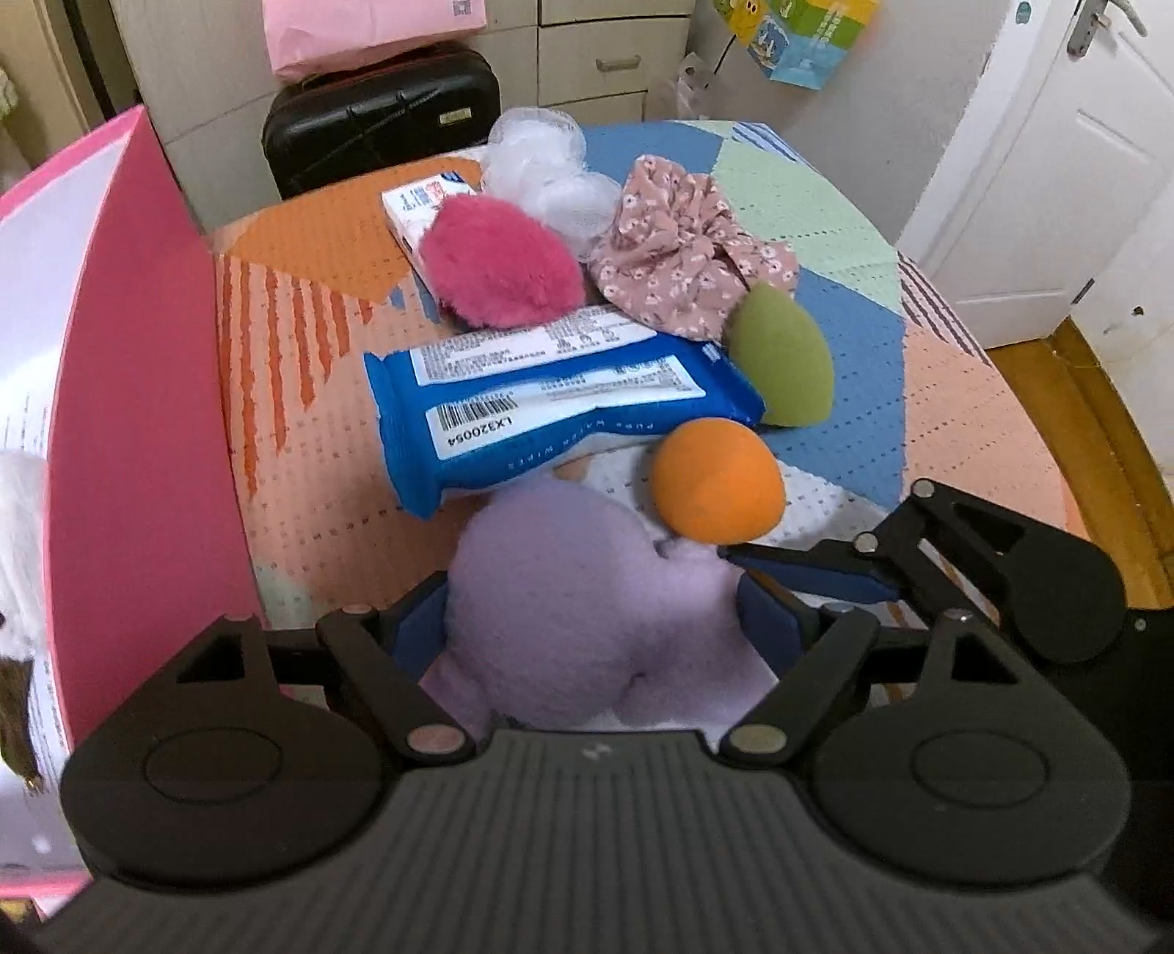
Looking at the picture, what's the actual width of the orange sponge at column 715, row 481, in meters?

Something like 0.043 meters.

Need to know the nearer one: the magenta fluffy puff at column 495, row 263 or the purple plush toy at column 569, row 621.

The purple plush toy, by the look of it.

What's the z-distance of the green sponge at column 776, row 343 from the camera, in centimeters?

Approximately 18.9 centimeters.

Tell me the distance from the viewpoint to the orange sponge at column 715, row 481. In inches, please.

6.6 inches.

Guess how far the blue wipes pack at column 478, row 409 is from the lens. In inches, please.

Roughly 6.7 inches.

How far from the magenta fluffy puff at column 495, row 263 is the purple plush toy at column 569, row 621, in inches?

The distance is about 4.9 inches.

